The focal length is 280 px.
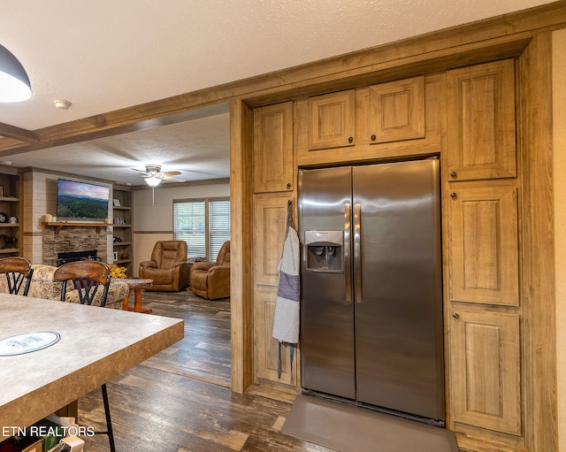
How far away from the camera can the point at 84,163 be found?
17.1 feet

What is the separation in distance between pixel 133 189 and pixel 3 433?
844 cm

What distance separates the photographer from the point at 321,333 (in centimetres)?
215

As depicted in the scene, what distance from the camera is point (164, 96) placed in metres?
2.48

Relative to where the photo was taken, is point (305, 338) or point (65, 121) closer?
point (305, 338)

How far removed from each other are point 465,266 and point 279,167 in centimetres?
150

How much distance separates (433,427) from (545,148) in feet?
6.02

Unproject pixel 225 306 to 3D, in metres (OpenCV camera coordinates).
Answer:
(-1.03, 1.43, 5.04)

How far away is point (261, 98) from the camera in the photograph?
7.47 ft

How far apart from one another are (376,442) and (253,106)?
8.48ft

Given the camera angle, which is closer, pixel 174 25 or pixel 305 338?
pixel 174 25

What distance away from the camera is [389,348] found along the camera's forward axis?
6.41 ft

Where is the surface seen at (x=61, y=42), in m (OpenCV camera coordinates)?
(-1.37, -1.14, 1.76)

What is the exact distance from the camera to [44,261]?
5703mm

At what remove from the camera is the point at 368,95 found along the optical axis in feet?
6.78

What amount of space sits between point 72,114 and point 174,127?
990 mm

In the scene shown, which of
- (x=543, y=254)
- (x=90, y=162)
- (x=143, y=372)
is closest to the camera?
(x=543, y=254)

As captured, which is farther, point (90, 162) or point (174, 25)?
point (90, 162)

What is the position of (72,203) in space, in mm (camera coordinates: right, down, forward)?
(-4515, -475, 6117)

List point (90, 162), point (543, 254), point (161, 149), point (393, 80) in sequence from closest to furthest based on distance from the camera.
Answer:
point (543, 254) < point (393, 80) < point (161, 149) < point (90, 162)

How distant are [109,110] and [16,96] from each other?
163 cm

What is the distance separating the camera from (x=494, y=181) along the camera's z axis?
1.79 meters

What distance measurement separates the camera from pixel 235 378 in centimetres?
232
